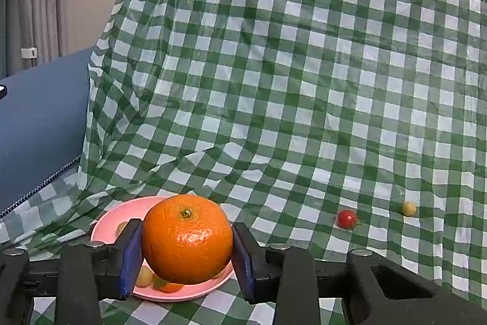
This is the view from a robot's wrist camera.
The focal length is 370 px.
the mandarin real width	3.2 cm
